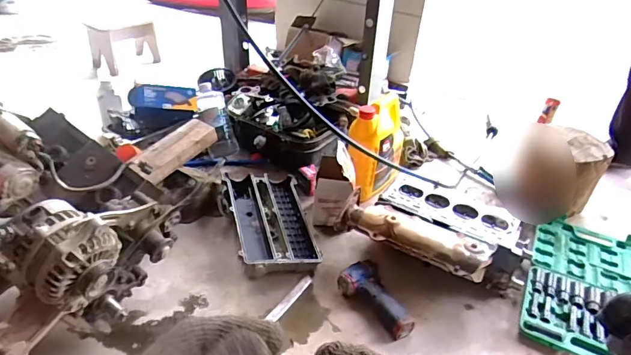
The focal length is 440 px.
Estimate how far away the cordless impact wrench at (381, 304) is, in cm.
101.8
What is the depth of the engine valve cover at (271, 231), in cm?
119.6
